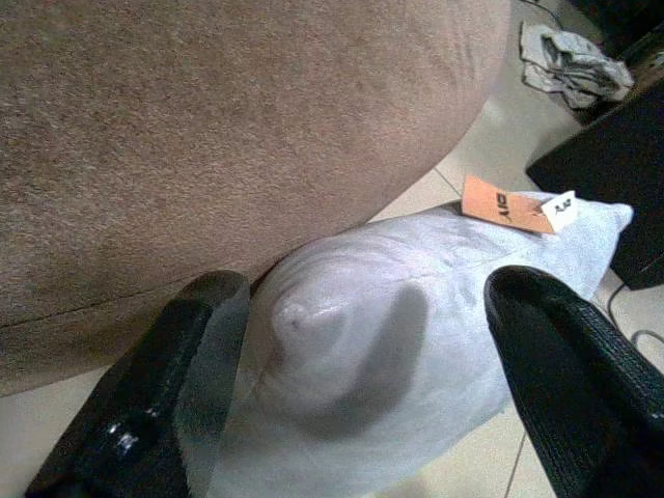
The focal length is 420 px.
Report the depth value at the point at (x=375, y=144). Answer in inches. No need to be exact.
7 inches
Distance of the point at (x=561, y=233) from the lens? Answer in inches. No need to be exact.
9 inches
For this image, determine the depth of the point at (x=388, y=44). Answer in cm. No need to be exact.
20 centimetres
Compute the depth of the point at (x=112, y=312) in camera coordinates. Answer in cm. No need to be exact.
15 centimetres
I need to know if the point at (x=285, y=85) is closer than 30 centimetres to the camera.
yes
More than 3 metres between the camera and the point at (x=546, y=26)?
no
